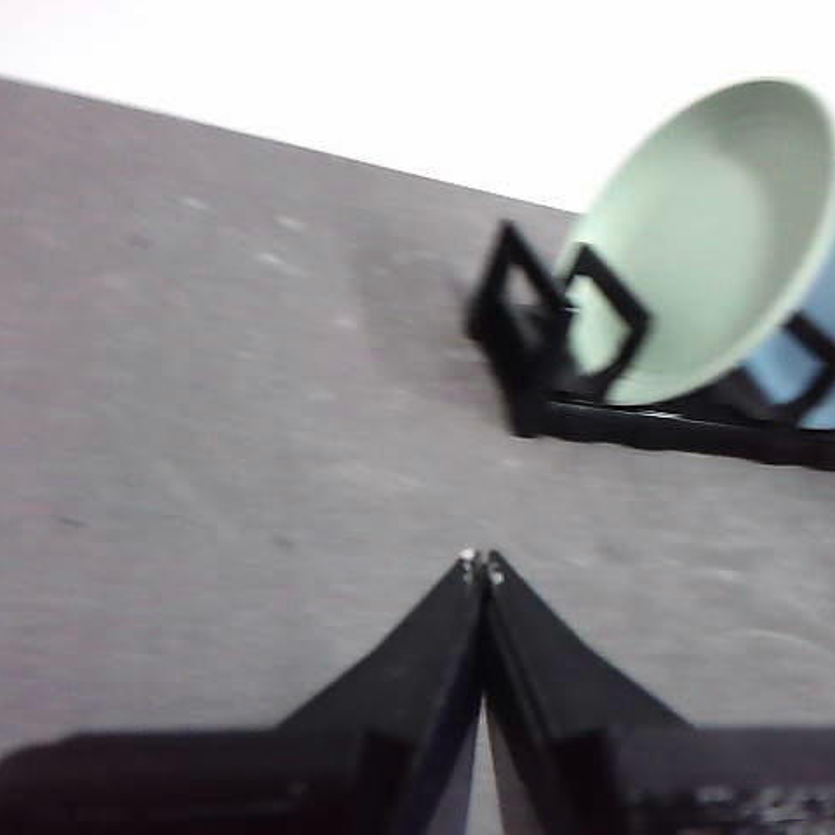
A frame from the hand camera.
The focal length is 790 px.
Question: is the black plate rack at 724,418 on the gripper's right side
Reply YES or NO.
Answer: YES

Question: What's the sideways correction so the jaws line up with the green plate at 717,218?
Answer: Probably 14.0 cm right.

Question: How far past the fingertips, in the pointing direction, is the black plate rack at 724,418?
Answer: That'd be 35.0 cm.

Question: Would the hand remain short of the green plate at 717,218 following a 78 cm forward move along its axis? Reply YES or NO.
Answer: NO

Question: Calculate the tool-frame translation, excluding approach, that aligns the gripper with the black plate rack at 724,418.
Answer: It's 15.3 cm right and 10.2 cm down.

